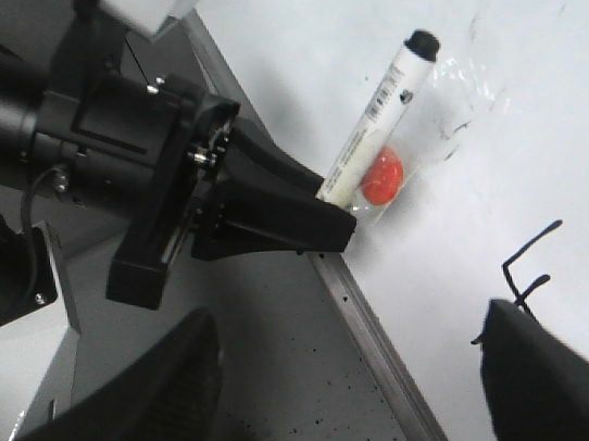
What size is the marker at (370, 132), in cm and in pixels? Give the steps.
Real size ~ 8.9 cm
Edge pixels: (328, 202), (431, 33)
Size in the image = sqrt((431 - 328)**2 + (202 - 33)**2) = 198 px
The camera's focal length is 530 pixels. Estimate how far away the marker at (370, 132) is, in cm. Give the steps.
Distance from the camera = focal length * real size / size in the image = 530 * 8.9 / 198 = 23.8 cm
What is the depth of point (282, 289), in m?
1.199
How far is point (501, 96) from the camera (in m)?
0.260
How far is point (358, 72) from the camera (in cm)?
32.8
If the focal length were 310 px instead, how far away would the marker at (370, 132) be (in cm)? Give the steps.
Distance from the camera = focal length * real size / size in the image = 310 * 8.9 / 198 = 13.9 cm
